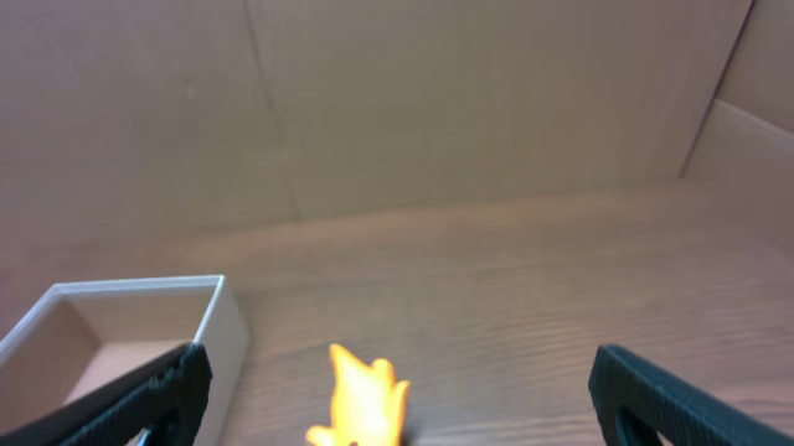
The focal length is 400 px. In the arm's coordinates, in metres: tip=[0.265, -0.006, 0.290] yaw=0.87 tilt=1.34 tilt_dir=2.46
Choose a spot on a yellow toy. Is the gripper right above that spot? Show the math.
Yellow toy: pixel (370, 400)
Where the gripper would land: below the image
Error right in the image ~ -0.038 m
Error up in the image ~ 0.122 m
Image right, in the arm's axes = (cos(yaw), sin(yaw)) = (cos(0.87), sin(0.87)) = (0.645, 0.764)
Image up, in the arm's axes = (-sin(yaw), cos(yaw)) = (-0.764, 0.645)
Move = error right * image right + error up * image up = -0.038 * (0.645, 0.764) + 0.122 * (-0.764, 0.645) = (-0.118, 0.050) m
New position = tip + move = (0.265, -0.006) + (-0.118, 0.050) = (0.147, 0.044) m
Distance to move = sqrt((-0.118)**2 + 0.050**2) = 0.128 m
Lined up (within 0.02 m)? 0.128 >= 0.02, so no
